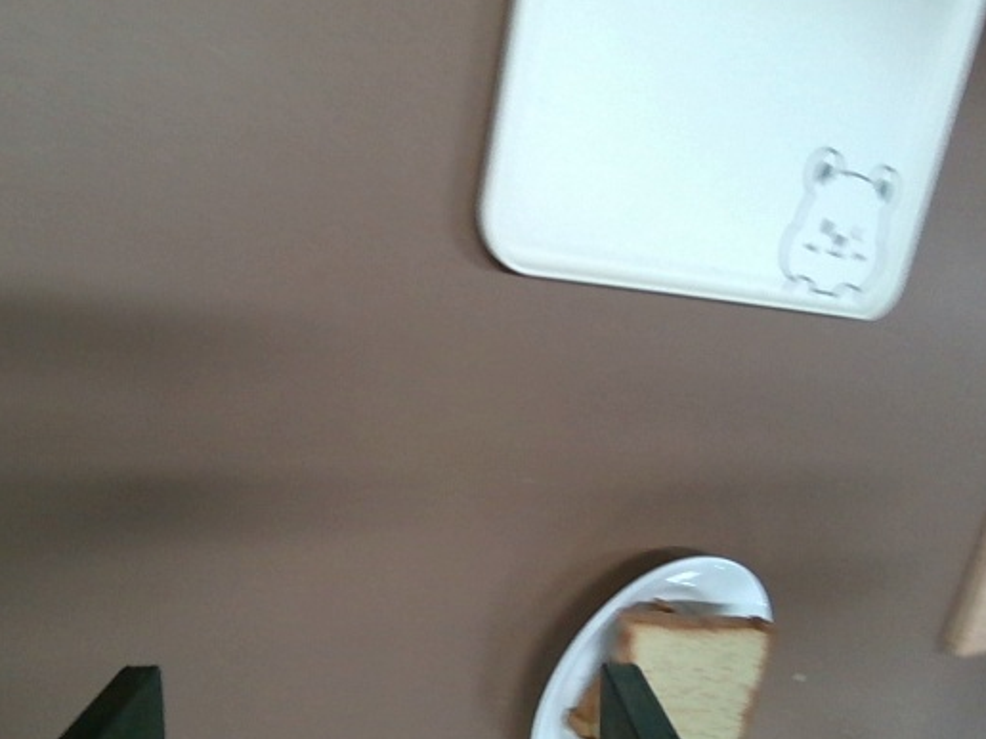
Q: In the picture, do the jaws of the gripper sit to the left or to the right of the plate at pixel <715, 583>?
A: Left
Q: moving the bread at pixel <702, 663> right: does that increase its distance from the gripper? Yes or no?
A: Yes
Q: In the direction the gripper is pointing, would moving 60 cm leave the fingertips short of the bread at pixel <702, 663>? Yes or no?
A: No
